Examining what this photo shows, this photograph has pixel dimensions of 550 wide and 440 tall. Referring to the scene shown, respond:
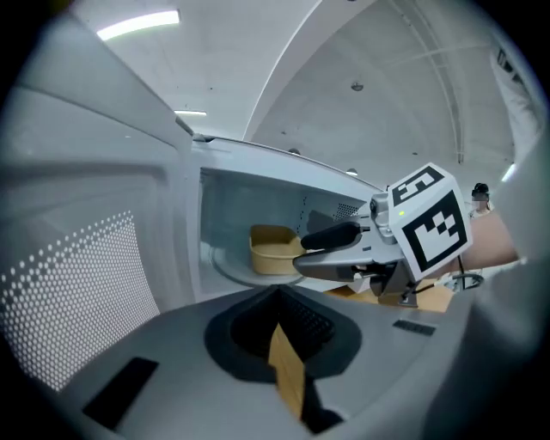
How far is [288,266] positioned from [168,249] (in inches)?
7.06

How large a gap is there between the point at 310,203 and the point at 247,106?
4584 millimetres

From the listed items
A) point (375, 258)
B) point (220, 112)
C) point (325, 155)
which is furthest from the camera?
point (325, 155)

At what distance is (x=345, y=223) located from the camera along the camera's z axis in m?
0.17

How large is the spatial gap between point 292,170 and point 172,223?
131 mm

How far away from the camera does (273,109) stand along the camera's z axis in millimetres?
3121

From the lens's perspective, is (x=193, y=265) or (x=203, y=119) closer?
(x=193, y=265)

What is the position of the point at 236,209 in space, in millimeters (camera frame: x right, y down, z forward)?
(-121, -37, 402)

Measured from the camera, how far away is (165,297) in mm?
71

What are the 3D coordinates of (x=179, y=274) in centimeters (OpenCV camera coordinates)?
(-8.7, 4.9, 9.8)

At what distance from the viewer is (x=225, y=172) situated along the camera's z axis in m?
0.13

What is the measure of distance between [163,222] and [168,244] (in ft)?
0.06

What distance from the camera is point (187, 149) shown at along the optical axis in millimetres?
87

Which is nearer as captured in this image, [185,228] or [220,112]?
[185,228]

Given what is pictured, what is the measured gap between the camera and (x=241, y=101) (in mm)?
3003

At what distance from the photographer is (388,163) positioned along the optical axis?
14.149 feet

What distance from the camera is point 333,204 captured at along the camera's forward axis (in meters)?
0.32
